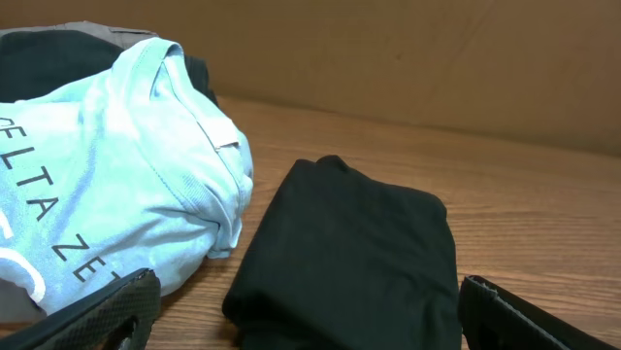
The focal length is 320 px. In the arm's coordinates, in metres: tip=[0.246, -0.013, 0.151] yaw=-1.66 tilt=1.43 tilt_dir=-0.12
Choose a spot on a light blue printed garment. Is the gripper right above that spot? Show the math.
Light blue printed garment: pixel (126, 160)
Going straight down, the gripper lands: below the image
Error right in the image ≈ -0.109 m
Error up in the image ≈ 0.109 m
Image right, in the arm's axes = (cos(yaw), sin(yaw)) = (cos(-1.66), sin(-1.66)) = (-0.089, -0.996)
Image up, in the arm's axes = (-sin(yaw), cos(yaw)) = (0.996, -0.089)
Move = error right · image right + error up · image up = -0.109 · (-0.089, -0.996) + 0.109 · (0.996, -0.089) = (0.118, 0.099) m
Target = tip + move = (0.246, -0.013) + (0.118, 0.099) = (0.364, 0.086) m
Length of the move = √(0.118² + 0.099²) = 0.154 m
Lined up (within 0.02 m)? 0.154 ≥ 0.02, so no
